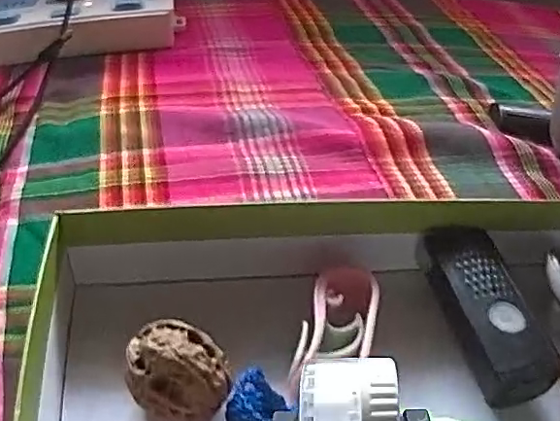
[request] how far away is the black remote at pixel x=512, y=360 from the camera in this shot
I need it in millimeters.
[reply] The picture puts the black remote at pixel x=512, y=360 at a depth of 183 millimeters.
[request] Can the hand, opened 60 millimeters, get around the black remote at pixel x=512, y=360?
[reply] yes
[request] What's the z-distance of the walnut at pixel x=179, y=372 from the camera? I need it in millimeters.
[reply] The scene depth at the walnut at pixel x=179, y=372 is 158 millimeters.
